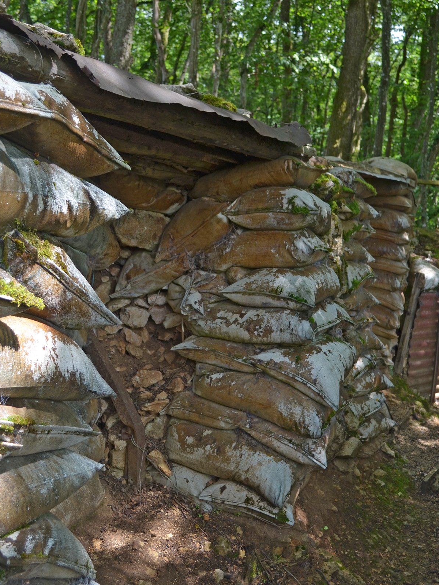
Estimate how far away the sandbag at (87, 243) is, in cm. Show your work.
Edges: (60, 241), (109, 226)
Real size ≈ 26.7 cm
Size in pixels = sqrt((109 - 60)^2 + (241 - 226)^2) = 51 px
Focal length ≈ 580 px
Distance = focal length * real size / size in pixels = 580 * 26.7 / 51 = 303.6 cm
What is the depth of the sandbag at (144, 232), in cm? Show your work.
Edges: (112, 223), (168, 223)
Real size ≈ 35.3 cm
Size in pixels = 168 - 112 = 56 px
Distance = focal length * real size / size in pixels = 580 * 35.3 / 56 = 365.6 cm
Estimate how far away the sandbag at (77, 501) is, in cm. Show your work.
Edges: (50, 512), (98, 473)
Real size ≈ 29.6 cm
Size in pixels = sqrt((98 - 50)^2 + (512 - 473)^2) = 62 px
Distance = focal length * real size / size in pixels = 580 * 29.6 / 62 = 276.9 cm
